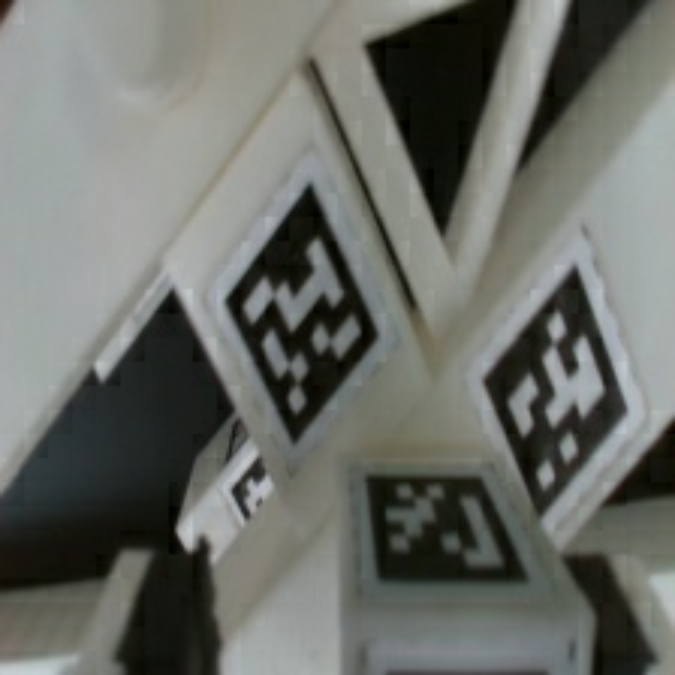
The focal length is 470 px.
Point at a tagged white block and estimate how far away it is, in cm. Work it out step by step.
Location: (447, 568)
Opposite edges: (342, 566), (561, 566)
Size in pixels = 561 - 342 = 219 px
Actual size ≈ 2.8 cm
Distance = focal length · actual size / size in pixels = 470 · 2.8 / 219 = 6.0 cm
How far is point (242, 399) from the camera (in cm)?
8.9
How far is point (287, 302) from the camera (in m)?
0.087
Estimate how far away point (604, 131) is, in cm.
9.0
